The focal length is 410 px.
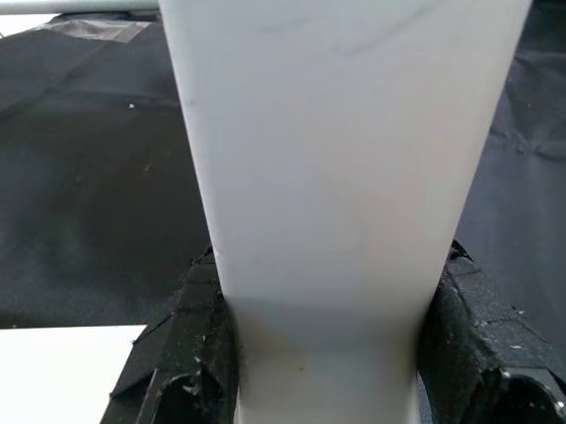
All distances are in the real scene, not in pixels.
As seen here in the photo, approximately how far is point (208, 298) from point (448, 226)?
0.041 metres

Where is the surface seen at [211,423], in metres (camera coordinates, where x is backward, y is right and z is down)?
(-0.064, -0.011, 0.033)

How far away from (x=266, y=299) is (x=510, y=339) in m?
0.038

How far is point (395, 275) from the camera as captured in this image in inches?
2.54

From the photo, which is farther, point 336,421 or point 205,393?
point 336,421

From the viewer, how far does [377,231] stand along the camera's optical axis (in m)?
0.060

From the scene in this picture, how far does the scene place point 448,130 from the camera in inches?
2.16

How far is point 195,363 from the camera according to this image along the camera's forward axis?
0.060 meters

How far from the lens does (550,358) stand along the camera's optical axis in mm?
60

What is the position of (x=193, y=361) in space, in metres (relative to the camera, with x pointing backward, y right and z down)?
(-0.061, -0.013, 0.022)

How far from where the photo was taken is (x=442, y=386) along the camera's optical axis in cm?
6.8

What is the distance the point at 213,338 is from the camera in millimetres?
65

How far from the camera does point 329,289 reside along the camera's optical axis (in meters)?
0.066

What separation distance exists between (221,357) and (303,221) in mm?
26

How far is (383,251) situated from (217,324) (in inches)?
1.14

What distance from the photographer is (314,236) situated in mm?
61

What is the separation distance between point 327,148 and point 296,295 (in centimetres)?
2.5

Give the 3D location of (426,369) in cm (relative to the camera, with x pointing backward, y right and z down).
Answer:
(-7.5, 2.6, 2.9)

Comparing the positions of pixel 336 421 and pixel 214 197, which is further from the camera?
pixel 336 421

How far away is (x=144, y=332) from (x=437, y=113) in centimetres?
5.8
